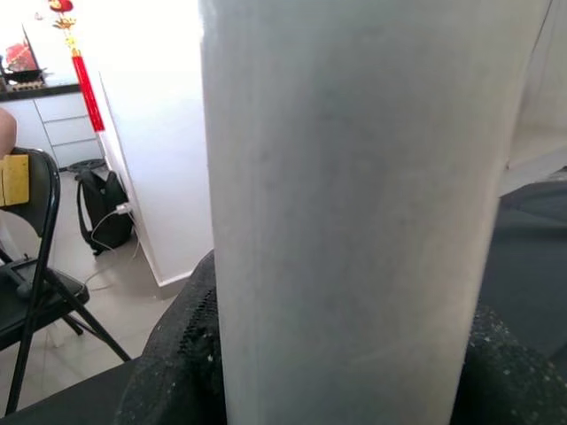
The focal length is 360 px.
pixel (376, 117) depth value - 4cm
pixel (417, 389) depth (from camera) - 5cm
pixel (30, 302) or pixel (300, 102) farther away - pixel (30, 302)
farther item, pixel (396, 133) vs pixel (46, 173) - pixel (46, 173)
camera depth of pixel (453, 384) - 6cm
